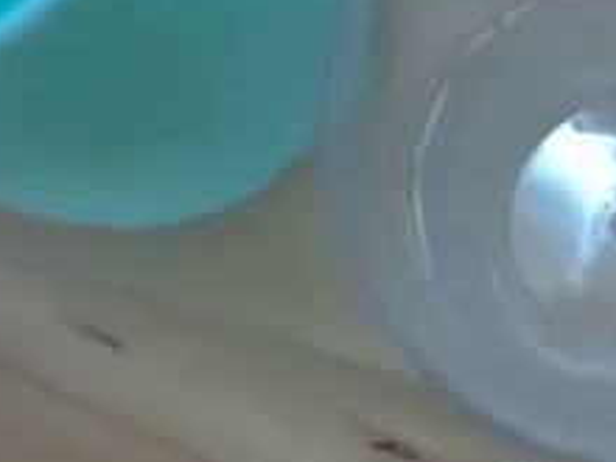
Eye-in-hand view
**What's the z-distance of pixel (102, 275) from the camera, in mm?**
243

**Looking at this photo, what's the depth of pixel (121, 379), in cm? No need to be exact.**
24

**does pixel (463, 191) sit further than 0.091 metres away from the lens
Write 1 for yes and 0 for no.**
1

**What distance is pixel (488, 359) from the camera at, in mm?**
201

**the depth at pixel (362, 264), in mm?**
221

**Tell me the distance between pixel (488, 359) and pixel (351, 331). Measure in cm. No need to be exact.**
4

